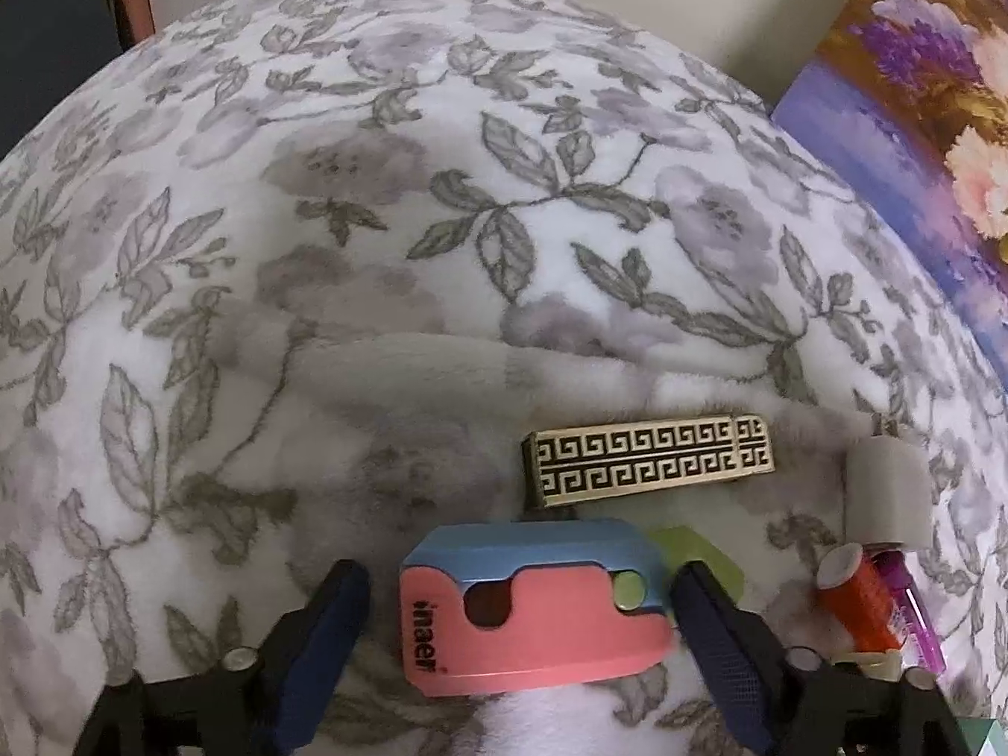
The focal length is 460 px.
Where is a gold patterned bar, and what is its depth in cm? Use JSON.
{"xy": [645, 455], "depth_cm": 12.4}
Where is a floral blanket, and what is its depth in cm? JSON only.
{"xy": [256, 321], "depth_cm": 12.4}
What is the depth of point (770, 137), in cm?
21.8
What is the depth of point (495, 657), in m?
0.099
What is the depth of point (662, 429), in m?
0.127
